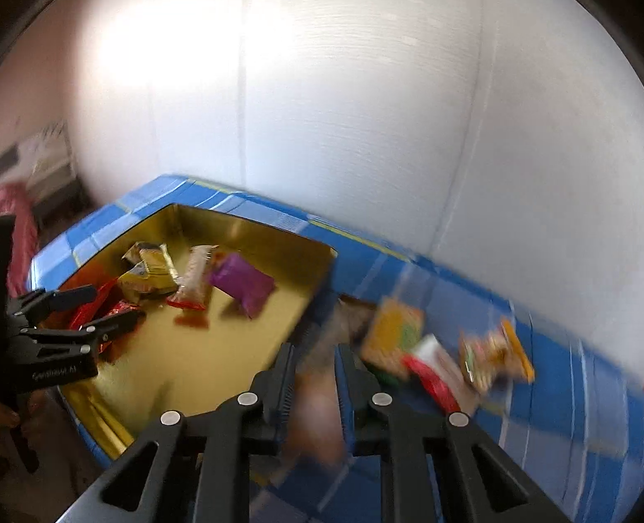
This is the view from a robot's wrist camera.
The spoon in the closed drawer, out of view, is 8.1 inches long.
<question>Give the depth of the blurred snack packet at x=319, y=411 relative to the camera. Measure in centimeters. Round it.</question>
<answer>About 18 centimeters</answer>
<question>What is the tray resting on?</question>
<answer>The tray is resting on a checked cloth.</answer>
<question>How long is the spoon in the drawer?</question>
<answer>8.1 inches</answer>
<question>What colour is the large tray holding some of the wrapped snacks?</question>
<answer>Gold</answer>
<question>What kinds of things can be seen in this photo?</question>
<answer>Wrapped snacks, a tray, a checked cloth, black grippers</answer>
